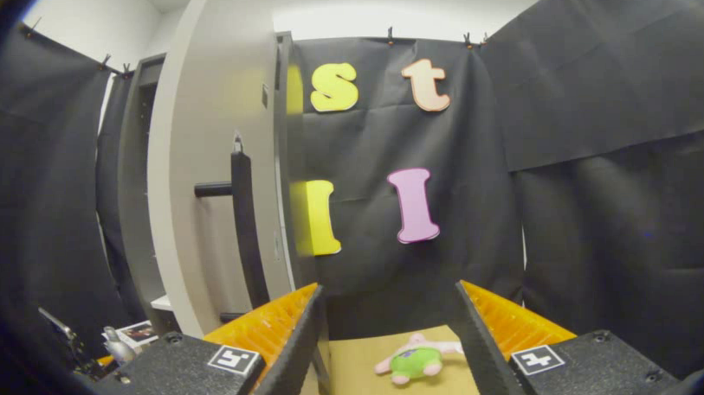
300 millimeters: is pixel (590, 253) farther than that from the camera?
yes
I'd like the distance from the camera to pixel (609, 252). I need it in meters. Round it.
Somewhere near 0.63 meters.
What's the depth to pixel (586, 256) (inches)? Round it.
The depth is 29 inches.
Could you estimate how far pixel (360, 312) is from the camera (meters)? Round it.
Looks like 1.03 meters.
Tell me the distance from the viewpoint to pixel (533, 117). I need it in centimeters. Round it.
Around 91 centimeters.
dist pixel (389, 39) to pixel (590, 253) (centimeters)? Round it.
I get 136 centimeters.
